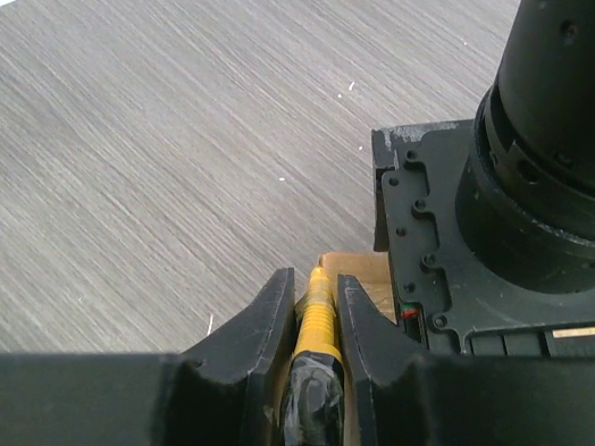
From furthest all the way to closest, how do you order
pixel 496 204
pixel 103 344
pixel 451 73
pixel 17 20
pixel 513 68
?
pixel 451 73, pixel 17 20, pixel 103 344, pixel 496 204, pixel 513 68

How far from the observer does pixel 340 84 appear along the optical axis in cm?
38.9

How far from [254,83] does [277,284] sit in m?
0.280

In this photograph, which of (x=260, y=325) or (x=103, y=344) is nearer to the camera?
(x=260, y=325)

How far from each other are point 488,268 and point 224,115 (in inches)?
10.64

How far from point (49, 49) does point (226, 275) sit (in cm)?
23.6

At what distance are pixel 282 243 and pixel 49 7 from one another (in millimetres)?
283

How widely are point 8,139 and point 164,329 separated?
17.8 centimetres

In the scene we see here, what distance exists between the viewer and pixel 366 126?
372mm

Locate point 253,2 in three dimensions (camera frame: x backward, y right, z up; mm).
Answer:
(-421, -40, 206)

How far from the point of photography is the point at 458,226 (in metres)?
0.141

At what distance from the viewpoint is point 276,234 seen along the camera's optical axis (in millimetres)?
315

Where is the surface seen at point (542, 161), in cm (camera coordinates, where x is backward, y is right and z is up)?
(-9.0, 5.1, 1.3)

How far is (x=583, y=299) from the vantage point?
12.6 cm

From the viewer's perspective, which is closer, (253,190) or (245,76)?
(253,190)

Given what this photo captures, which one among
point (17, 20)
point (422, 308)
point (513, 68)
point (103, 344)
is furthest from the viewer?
point (17, 20)

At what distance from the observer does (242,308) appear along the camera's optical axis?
0.288 metres

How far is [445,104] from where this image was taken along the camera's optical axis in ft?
1.301

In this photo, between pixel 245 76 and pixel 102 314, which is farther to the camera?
pixel 245 76

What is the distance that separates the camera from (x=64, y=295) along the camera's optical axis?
27.7cm

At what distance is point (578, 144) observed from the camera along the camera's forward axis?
7.9cm

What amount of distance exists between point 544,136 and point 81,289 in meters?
0.273

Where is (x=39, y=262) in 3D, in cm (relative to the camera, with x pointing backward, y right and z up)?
(-28.4, -16.1, -2.5)
